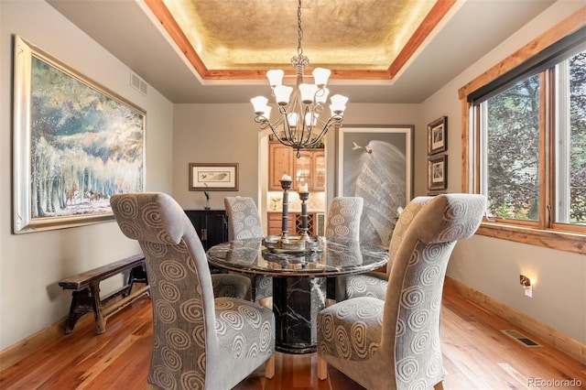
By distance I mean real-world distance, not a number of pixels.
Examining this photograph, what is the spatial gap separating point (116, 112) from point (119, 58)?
555 mm

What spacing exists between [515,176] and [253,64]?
314 centimetres

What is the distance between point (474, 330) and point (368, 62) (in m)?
3.14

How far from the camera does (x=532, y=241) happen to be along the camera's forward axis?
2.35 m

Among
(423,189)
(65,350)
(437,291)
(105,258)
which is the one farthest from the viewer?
(423,189)

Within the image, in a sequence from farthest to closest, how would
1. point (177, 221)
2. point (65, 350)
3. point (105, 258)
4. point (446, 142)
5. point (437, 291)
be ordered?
point (446, 142)
point (105, 258)
point (65, 350)
point (437, 291)
point (177, 221)

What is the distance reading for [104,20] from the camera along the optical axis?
2.39m

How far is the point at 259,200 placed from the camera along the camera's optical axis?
4.54 metres

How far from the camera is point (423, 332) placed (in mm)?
1331

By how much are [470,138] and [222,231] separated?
10.6 feet

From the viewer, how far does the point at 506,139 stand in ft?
9.27

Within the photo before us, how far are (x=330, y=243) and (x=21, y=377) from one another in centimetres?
210

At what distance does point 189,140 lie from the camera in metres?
4.51

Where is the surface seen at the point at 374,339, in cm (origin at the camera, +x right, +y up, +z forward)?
(37, -64, 134)

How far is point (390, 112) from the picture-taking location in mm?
4480

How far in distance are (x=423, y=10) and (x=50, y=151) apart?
3.30m

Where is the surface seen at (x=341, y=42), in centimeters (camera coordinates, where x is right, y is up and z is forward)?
(53, 169, 333)

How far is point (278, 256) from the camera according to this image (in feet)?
6.02

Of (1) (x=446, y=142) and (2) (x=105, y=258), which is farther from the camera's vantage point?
(1) (x=446, y=142)

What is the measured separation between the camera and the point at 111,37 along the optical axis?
104 inches

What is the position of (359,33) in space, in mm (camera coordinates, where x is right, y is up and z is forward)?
(693, 1688, 3135)

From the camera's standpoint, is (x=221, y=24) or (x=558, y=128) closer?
(x=558, y=128)
